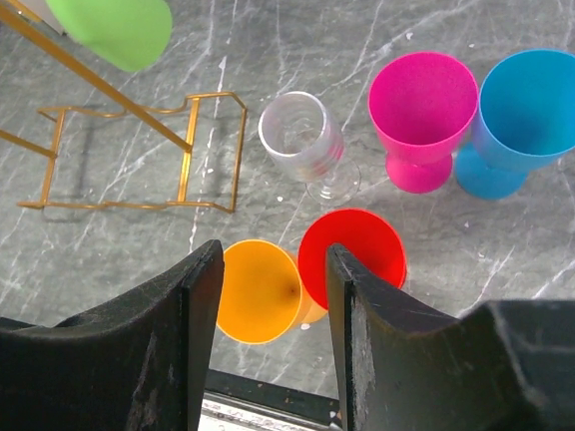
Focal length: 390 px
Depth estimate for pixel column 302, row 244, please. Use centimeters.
31.8
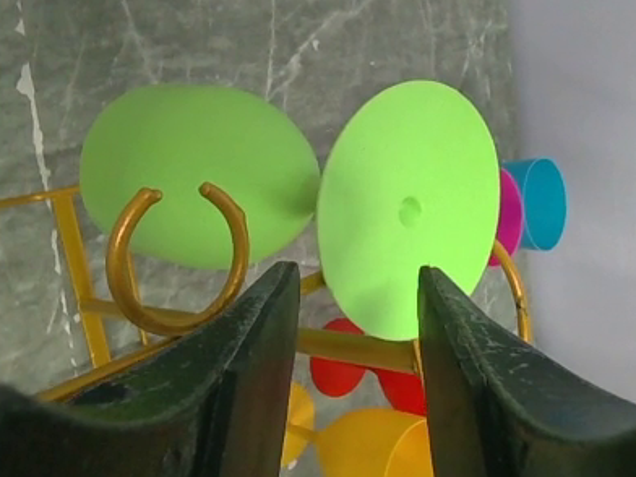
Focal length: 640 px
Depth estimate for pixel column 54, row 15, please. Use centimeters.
44.0
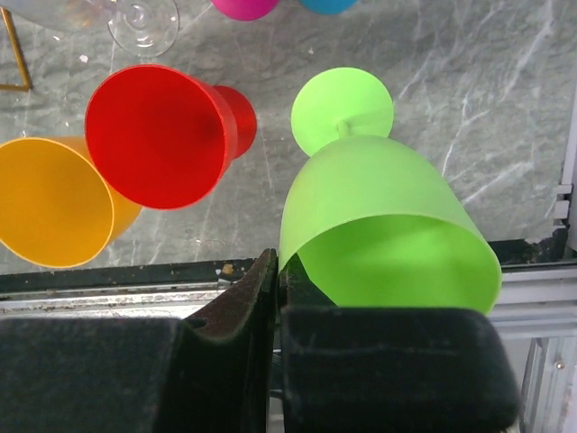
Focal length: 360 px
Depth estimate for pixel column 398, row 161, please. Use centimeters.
13.4
